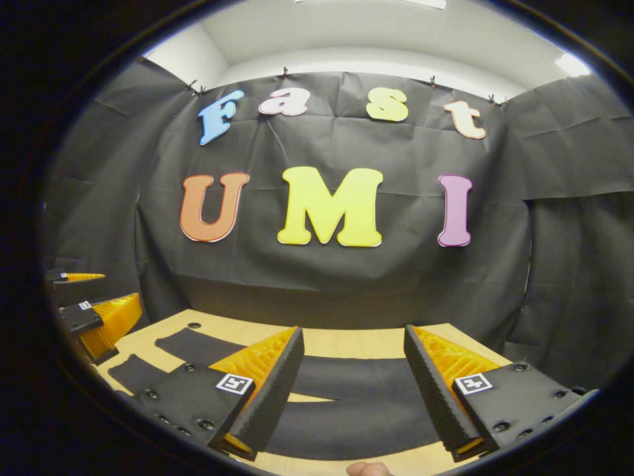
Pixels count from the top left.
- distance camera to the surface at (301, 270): 72.5 cm
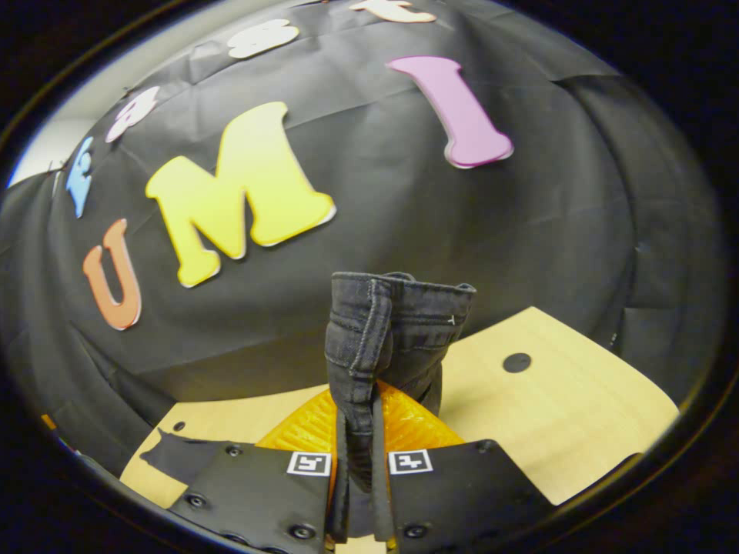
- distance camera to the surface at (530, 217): 47.8 cm
